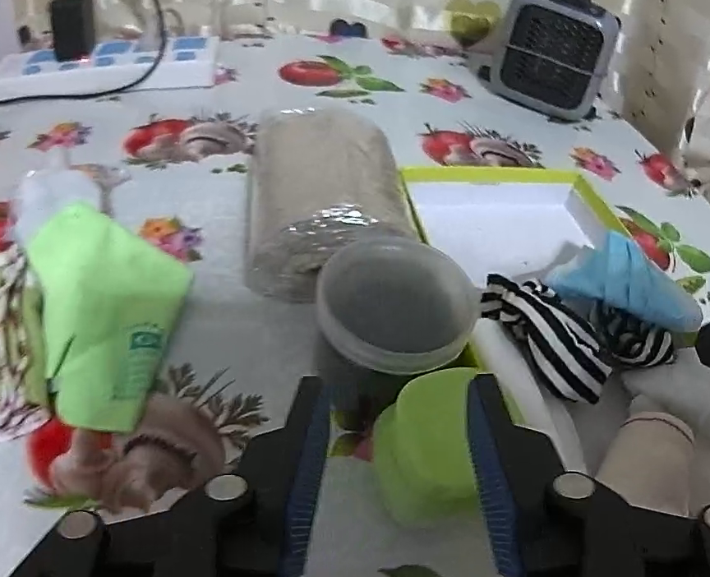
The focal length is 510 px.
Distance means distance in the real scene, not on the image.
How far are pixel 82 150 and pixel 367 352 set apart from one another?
30.6 cm

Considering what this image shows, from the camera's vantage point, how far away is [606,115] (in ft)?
1.756

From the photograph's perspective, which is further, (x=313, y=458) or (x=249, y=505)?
(x=313, y=458)

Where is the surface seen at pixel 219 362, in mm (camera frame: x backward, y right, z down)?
(-250, -69, 38)

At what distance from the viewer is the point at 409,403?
0.588 ft

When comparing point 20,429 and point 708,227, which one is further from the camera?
point 708,227

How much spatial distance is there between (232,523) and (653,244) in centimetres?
39.9

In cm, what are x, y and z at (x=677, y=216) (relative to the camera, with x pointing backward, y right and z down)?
(-40.0, 30.0, -6.4)

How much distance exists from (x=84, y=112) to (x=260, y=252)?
28.7 cm

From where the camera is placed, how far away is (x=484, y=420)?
0.331 ft

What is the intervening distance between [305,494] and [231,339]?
18.1 cm

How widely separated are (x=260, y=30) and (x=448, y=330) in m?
0.492

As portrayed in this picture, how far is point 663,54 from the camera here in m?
0.531

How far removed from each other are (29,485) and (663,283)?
0.339 m

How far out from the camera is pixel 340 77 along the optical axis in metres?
0.491

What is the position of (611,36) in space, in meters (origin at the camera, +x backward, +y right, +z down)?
(-0.416, 0.256, -0.252)

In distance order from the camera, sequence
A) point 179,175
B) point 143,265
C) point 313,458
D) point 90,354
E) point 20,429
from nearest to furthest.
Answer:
point 313,458 < point 20,429 < point 90,354 < point 143,265 < point 179,175

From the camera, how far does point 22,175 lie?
328mm

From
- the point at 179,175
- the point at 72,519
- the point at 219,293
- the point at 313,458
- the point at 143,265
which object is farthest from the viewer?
the point at 179,175

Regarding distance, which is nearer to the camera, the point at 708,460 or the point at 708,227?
the point at 708,460

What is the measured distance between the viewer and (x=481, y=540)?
202 millimetres

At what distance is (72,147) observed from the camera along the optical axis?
0.358 meters

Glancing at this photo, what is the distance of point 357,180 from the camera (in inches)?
10.20
